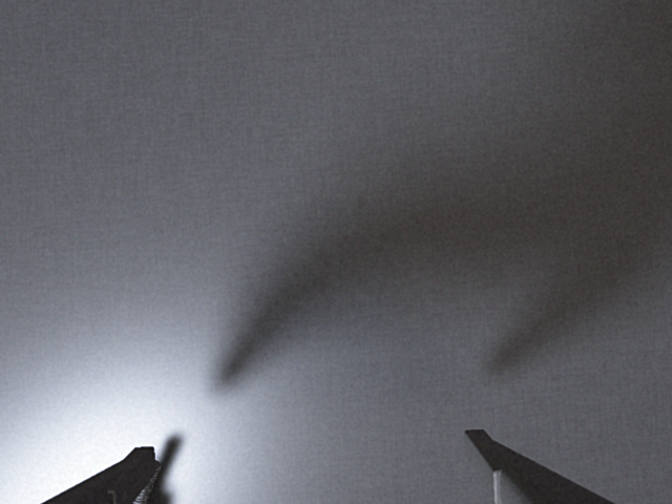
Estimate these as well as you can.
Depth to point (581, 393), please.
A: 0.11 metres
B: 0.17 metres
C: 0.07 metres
B
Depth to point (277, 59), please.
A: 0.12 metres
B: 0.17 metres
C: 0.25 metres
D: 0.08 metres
B
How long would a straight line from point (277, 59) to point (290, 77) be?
0.01 metres.
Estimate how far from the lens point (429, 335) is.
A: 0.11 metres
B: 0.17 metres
B
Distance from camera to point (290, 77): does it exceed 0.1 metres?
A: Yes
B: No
A
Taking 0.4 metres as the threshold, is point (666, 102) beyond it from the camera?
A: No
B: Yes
A
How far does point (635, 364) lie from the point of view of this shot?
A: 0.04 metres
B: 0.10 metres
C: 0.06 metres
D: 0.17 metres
D
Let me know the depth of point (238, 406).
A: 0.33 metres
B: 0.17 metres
B
